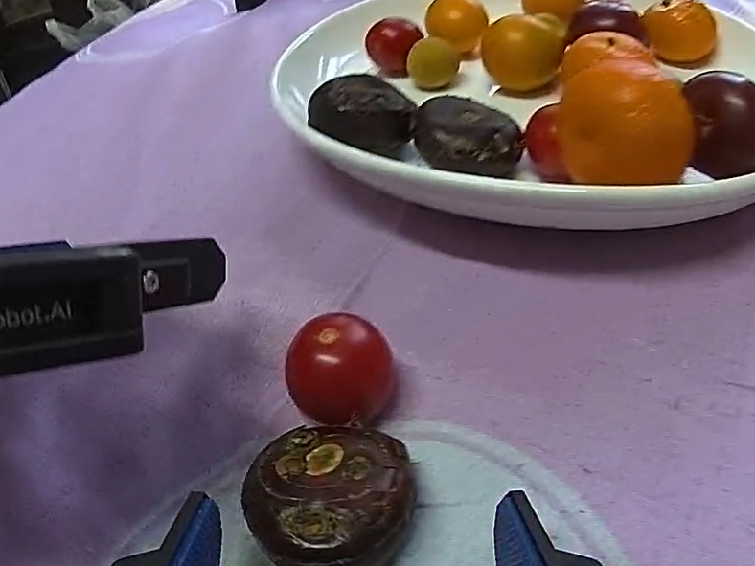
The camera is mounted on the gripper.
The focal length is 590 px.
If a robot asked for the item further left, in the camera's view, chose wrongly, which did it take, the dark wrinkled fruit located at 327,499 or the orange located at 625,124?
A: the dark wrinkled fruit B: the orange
B
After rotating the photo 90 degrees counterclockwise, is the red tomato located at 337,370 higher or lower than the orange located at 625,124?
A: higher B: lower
B
